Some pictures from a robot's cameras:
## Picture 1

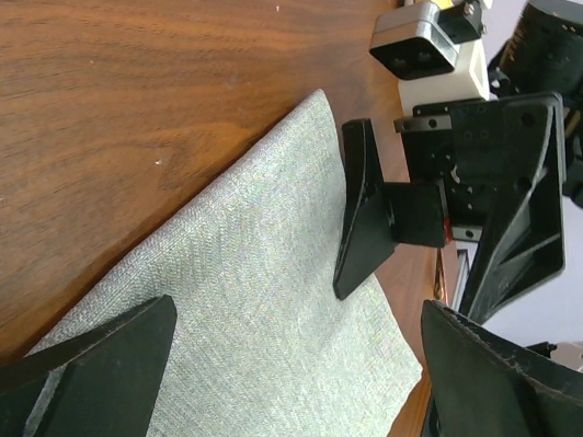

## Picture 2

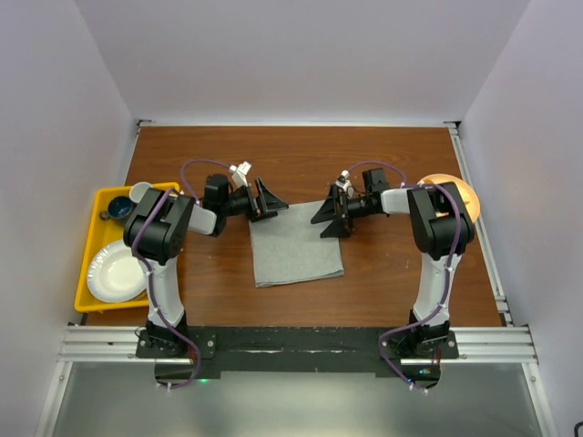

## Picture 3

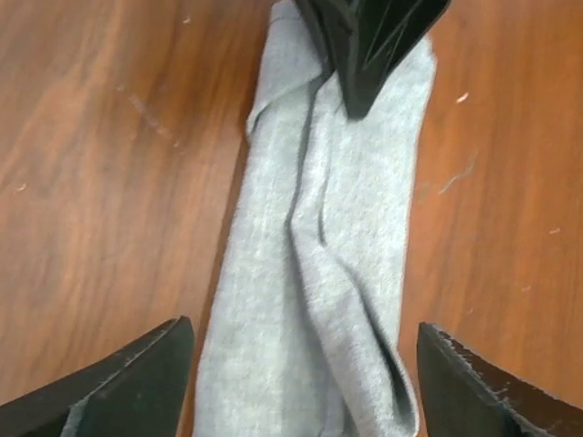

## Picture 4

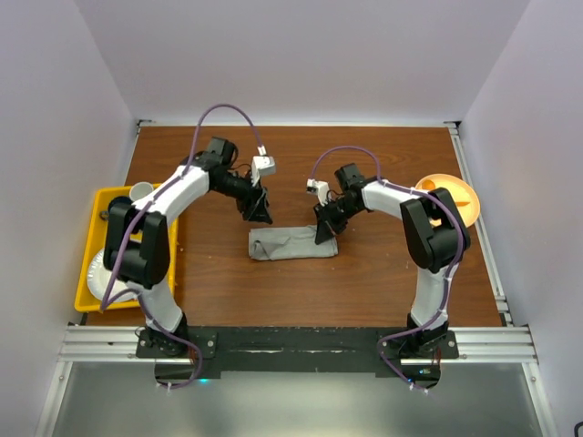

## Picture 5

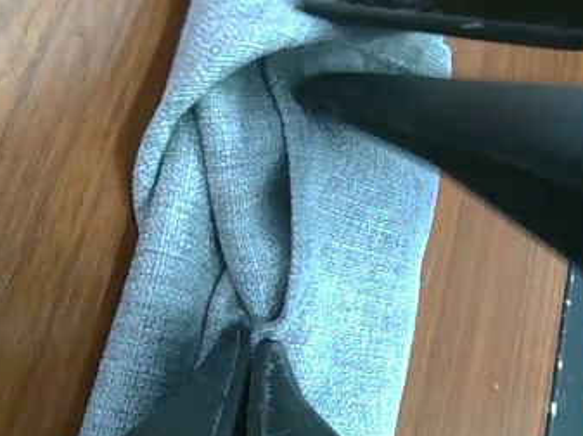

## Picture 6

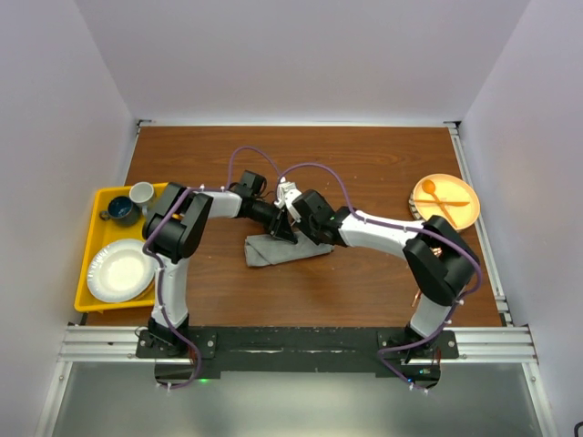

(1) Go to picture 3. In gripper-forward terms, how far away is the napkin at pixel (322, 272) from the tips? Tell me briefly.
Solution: 7.6 centimeters more.
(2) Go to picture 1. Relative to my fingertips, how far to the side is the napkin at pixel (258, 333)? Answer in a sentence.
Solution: It's 2.1 centimeters left.
